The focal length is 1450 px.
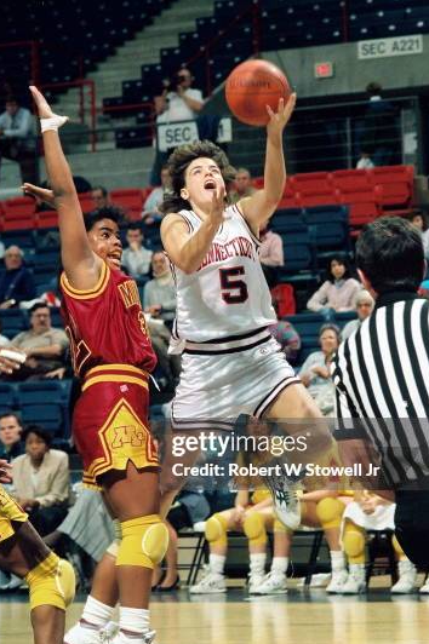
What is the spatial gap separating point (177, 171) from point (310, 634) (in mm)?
2589

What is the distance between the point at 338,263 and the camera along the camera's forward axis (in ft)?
45.2

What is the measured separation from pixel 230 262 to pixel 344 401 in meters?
2.34

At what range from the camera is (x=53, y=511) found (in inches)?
462

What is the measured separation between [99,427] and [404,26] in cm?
1438

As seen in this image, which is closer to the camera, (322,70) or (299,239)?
(299,239)

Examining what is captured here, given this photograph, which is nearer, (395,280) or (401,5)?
(395,280)

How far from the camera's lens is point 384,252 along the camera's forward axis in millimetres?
4161

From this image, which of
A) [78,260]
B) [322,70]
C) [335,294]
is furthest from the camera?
[322,70]

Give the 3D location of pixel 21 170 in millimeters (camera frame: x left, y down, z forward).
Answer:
(2590, -2038, 19481)

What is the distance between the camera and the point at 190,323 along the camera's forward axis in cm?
657

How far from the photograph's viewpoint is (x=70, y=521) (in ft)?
37.2

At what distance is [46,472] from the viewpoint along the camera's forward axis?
11.7m

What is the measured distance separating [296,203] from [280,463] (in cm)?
1012

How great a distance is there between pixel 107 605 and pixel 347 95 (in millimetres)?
14304

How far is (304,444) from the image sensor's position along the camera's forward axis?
21.6 feet

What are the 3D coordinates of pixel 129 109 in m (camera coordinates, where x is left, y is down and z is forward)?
(1.24, -3.08, 21.03)

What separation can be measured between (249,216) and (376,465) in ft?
8.75

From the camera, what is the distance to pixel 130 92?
21.5 meters

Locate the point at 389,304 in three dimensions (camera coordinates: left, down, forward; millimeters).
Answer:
(-501, -50, 4153)

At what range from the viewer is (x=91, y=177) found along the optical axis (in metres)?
20.4

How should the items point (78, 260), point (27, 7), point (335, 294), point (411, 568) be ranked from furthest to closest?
point (27, 7) > point (335, 294) > point (411, 568) > point (78, 260)

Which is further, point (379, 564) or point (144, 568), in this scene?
point (379, 564)
